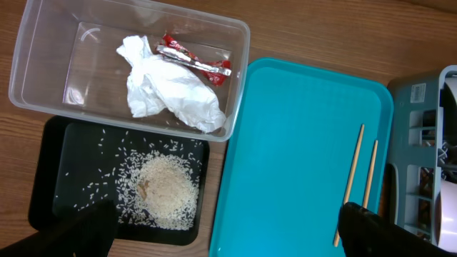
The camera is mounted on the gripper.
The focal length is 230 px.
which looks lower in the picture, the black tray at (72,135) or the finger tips In the picture, the finger tips appear lower than the black tray at (72,135).
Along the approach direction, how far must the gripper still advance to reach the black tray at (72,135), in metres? About 0.289 m.
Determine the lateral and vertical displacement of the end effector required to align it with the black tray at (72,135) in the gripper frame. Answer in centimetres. Move the gripper 27.9 cm left and 11.8 cm down.
